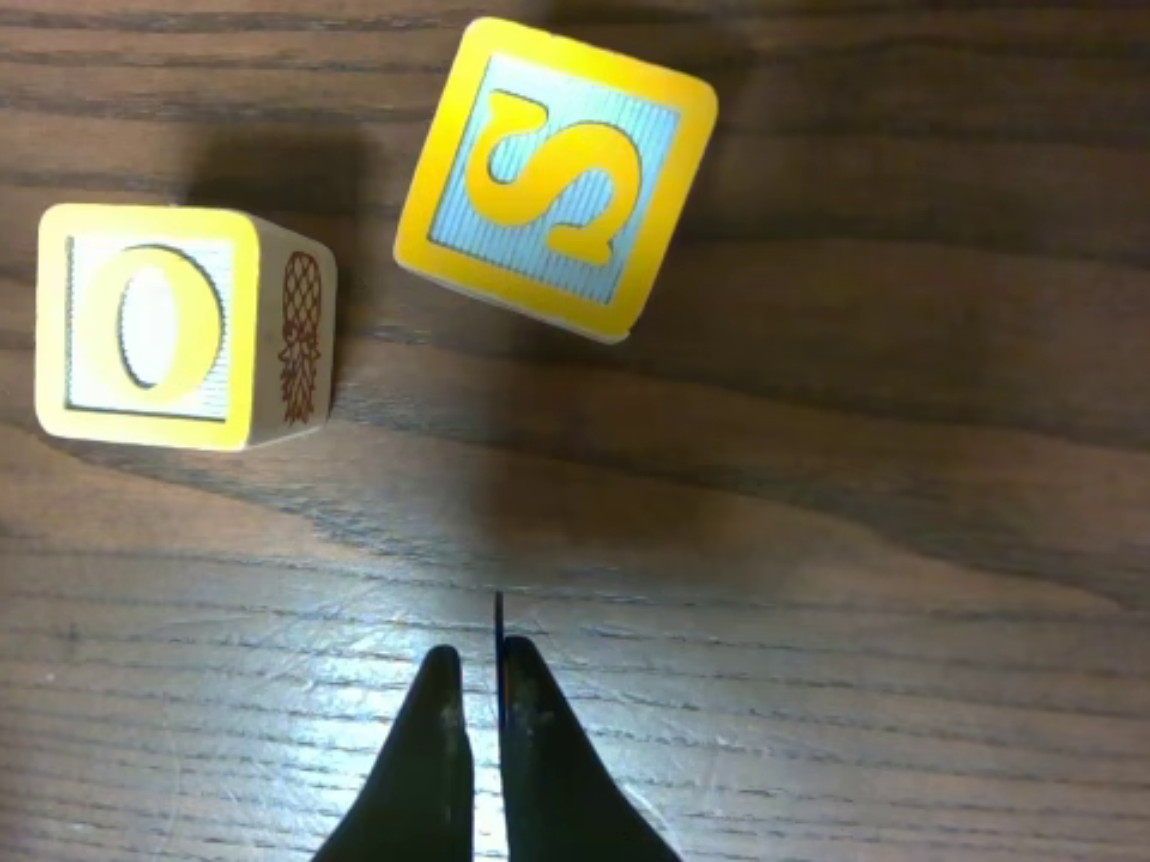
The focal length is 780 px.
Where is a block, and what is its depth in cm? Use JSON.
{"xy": [569, 135], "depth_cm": 8.6}
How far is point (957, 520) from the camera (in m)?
0.112
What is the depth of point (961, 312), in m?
0.110
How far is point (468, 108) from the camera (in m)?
0.087
